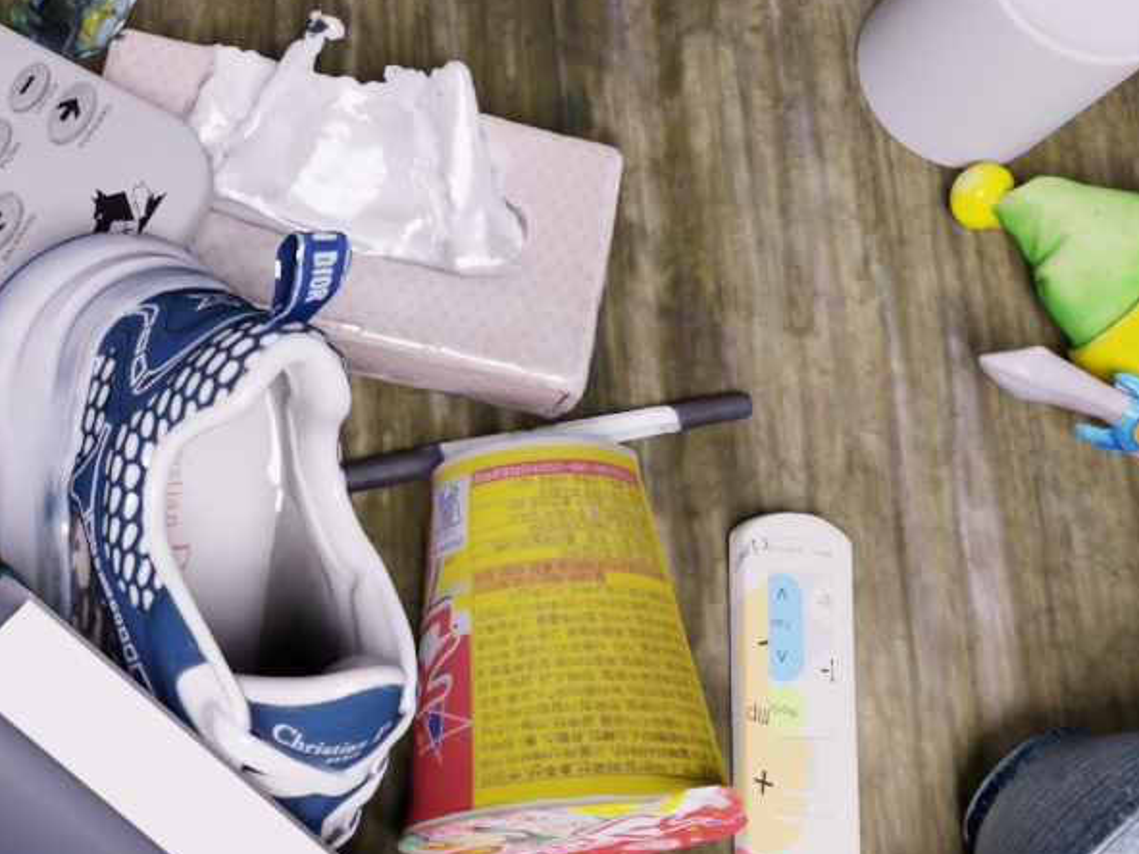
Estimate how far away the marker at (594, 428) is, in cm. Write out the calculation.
Opposite edges: (344, 477), (751, 403)
Physical size across the view ≈ 13.9 cm
Size in pixels = √((751 - 344)² + (477 - 403)²) = 414 px
Focal length ≈ 1770 px
Depth = focal length · physical size / size in pixels = 1770 · 13.9 / 414 = 59.4 cm
